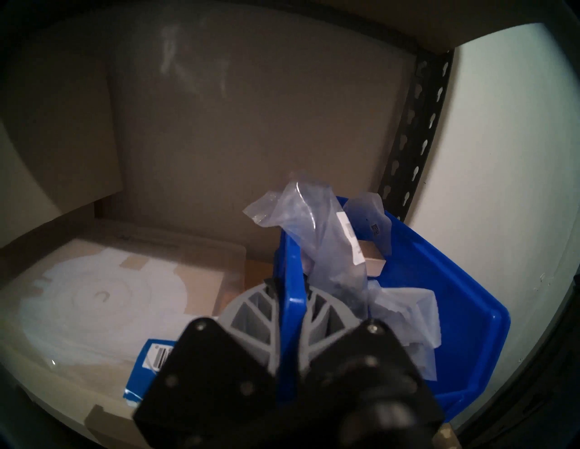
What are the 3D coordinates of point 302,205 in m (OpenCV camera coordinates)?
(0.009, -0.011, 0.140)

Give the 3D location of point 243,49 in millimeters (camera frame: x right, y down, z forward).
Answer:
(-60, -232, 265)

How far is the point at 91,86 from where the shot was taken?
0.21 metres

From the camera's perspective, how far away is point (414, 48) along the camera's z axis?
0.25 meters

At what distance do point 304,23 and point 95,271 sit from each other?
37.3 centimetres

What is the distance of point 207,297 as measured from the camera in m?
0.18

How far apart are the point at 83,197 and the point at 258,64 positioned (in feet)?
0.88

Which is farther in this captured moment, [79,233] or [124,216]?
[124,216]

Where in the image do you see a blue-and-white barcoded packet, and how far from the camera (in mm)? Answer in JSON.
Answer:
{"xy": [147, 367], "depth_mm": 105}

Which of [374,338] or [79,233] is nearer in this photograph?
[374,338]

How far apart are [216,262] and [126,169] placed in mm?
227

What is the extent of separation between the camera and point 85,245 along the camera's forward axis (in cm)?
20.0

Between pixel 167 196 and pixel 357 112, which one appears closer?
pixel 357 112

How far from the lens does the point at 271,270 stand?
344 millimetres

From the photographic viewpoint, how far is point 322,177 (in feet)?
1.09

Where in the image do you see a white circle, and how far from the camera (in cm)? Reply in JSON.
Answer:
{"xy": [109, 292], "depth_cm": 15.5}

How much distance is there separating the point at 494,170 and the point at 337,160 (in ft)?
0.99

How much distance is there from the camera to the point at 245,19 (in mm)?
249

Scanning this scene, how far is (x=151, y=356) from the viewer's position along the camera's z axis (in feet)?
0.37
